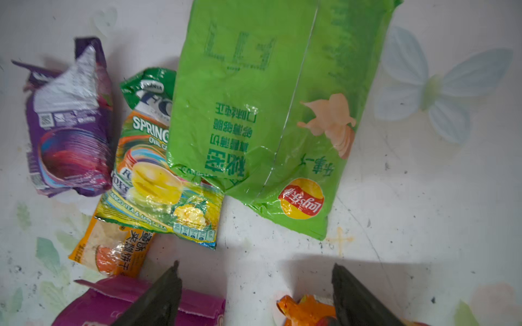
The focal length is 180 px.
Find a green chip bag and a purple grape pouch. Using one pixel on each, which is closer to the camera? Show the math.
Green chip bag: pixel (278, 61), depth ≈ 13.5 cm
Purple grape pouch: pixel (69, 100), depth ≈ 17.6 cm
Depths: 13.5 < 17.6
Closer to the camera: green chip bag
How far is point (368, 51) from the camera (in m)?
0.150
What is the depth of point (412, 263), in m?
0.174
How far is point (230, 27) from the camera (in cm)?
13.7
